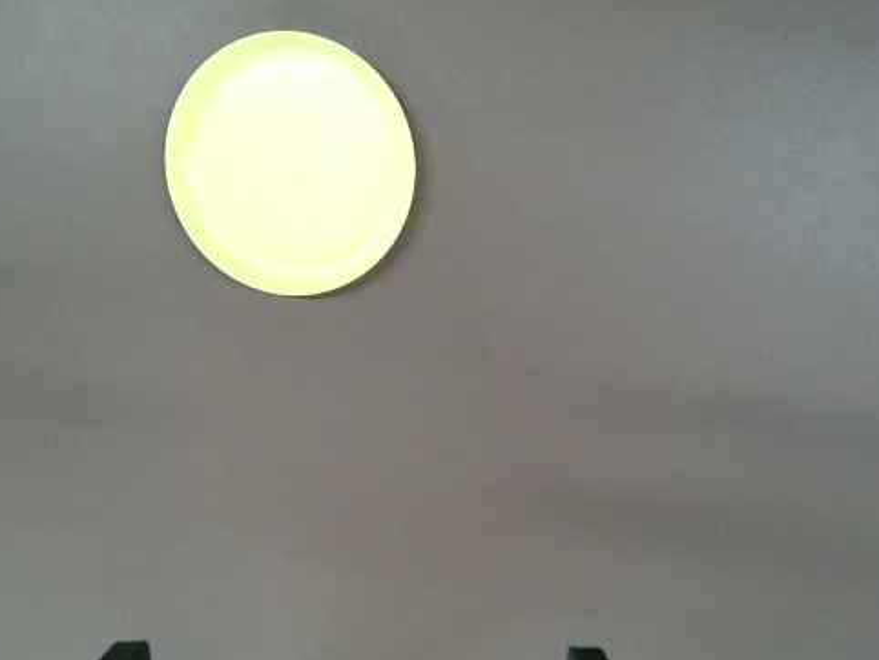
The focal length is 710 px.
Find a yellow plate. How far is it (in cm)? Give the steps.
Position in the image: (289, 139)
Edges: (290, 31), (290, 294)
Size in the image = 294 − 31 = 263 px
Actual size ≈ 18.6 cm
Distance from the camera = focal length × actual size / size in the image = 710 × 18.6 / 263 = 50.2 cm
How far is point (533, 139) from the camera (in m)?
0.516
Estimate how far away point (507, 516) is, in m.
0.610
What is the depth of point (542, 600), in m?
0.633
